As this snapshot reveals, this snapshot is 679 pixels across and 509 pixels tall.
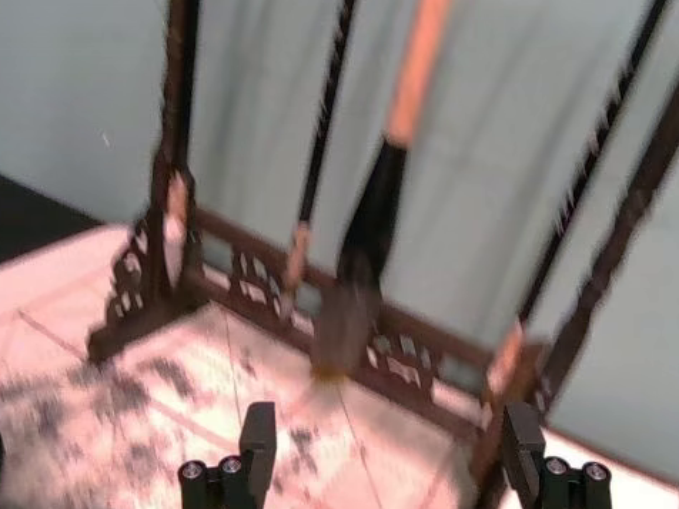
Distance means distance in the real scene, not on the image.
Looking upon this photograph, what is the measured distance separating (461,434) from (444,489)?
1.65 inches

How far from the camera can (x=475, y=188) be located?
0.39m

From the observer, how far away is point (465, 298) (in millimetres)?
434

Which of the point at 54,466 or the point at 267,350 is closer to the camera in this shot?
the point at 54,466

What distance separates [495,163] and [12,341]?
13.95 inches

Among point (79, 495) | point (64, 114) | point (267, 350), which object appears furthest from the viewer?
point (64, 114)

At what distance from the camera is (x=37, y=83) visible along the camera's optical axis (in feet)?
1.77

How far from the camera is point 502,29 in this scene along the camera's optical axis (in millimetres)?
336

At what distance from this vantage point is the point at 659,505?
0.38m

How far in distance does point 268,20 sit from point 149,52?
13.6 centimetres

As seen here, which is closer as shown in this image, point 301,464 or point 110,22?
point 301,464

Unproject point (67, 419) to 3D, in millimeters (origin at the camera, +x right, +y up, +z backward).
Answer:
(-170, -104, -359)

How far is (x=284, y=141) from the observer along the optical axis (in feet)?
1.48

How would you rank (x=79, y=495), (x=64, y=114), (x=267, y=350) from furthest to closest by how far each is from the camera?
(x=64, y=114)
(x=267, y=350)
(x=79, y=495)

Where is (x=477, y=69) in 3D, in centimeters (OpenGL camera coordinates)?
(8.8, 11.8, -35.2)

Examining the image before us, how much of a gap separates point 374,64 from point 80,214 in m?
0.32

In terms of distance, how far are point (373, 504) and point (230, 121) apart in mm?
309

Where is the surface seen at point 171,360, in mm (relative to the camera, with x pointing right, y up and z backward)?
(-120, -76, -411)

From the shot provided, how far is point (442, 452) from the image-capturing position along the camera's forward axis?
37.5 cm

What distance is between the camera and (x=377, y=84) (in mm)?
392

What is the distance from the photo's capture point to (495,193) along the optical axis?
15.10 inches

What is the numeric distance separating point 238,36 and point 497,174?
8.56 inches

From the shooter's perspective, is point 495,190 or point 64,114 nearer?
point 495,190
